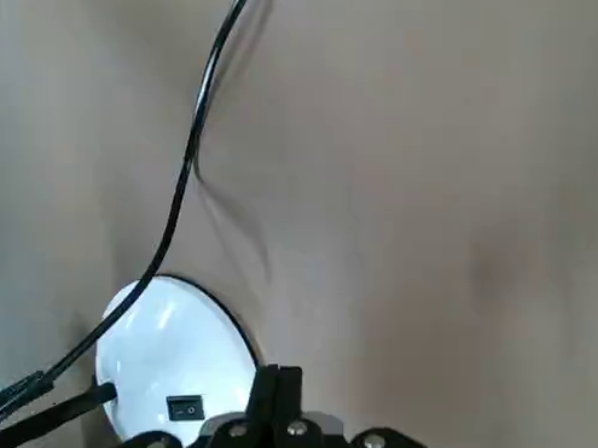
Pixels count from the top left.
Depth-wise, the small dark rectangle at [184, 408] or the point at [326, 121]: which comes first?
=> point at [326, 121]
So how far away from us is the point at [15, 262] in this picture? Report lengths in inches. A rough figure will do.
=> 16
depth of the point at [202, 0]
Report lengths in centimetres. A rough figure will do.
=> 26
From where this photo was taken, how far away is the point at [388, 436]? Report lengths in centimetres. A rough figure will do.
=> 10
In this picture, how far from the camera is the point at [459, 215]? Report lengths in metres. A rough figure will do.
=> 0.21
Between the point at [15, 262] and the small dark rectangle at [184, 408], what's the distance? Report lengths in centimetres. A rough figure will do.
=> 22
